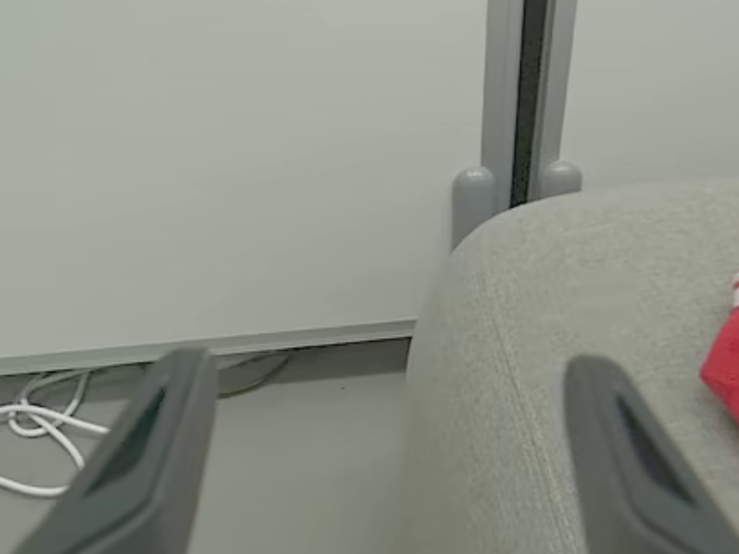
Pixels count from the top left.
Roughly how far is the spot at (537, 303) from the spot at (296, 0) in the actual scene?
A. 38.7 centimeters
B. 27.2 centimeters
A
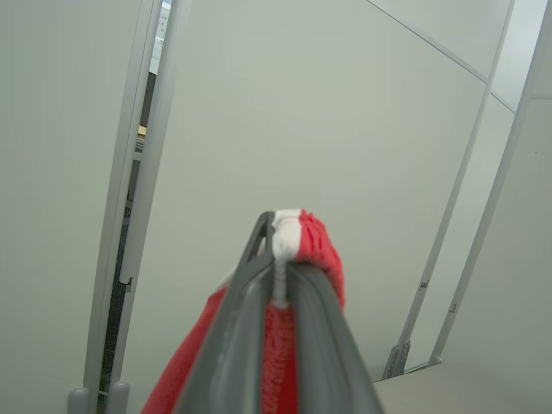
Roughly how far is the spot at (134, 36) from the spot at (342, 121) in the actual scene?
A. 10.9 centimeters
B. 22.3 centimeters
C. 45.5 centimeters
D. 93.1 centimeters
C
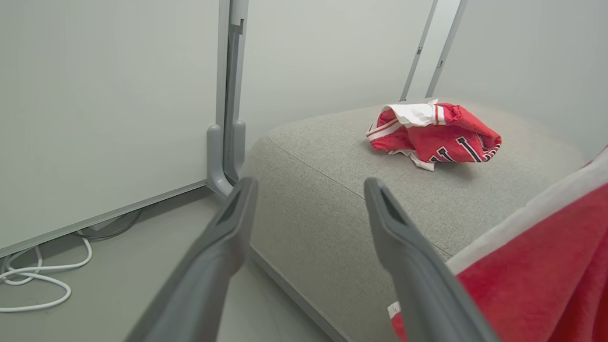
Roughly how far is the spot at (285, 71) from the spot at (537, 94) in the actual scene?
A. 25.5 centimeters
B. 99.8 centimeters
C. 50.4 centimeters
B
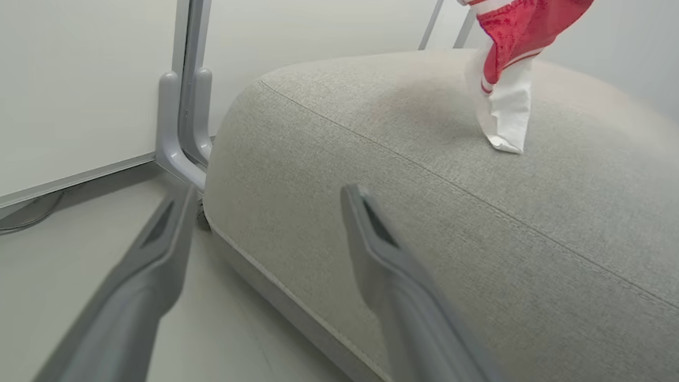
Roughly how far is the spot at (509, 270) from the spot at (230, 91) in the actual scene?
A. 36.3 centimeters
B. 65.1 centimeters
B
